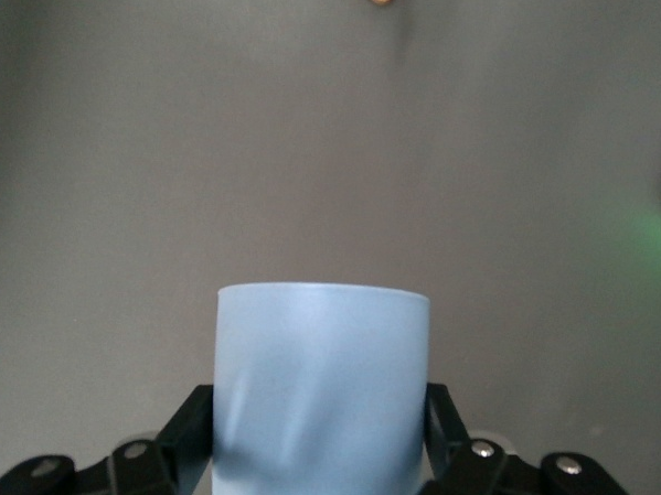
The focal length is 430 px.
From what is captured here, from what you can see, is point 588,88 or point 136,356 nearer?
point 588,88

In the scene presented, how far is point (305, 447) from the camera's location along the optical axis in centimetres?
11.2

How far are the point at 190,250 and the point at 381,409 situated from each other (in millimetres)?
453

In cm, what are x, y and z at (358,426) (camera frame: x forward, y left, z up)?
(11.3, -0.7, -4.8)

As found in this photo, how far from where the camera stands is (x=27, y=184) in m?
0.513

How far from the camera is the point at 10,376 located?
565 millimetres

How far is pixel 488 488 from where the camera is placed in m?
0.090

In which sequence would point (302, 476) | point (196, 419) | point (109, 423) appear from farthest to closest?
point (109, 423) > point (196, 419) > point (302, 476)

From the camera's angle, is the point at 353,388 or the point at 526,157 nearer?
the point at 353,388

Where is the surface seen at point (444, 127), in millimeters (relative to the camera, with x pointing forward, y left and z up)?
(494, -132, 140)

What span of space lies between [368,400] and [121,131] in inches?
19.34

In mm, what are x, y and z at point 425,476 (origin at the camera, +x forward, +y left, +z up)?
(250, -57, -137)

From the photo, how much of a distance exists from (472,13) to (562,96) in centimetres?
13.9

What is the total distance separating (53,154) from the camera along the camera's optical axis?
1.656 ft

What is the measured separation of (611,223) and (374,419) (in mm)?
526

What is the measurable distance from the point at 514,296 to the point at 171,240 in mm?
434

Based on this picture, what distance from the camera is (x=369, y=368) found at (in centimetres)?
11.5

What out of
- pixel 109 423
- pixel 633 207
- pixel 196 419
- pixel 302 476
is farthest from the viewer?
pixel 109 423

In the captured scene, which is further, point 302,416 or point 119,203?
point 119,203

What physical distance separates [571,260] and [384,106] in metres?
0.300

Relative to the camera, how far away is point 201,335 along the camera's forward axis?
0.551m

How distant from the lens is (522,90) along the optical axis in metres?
0.485

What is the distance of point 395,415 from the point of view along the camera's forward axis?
0.389 feet
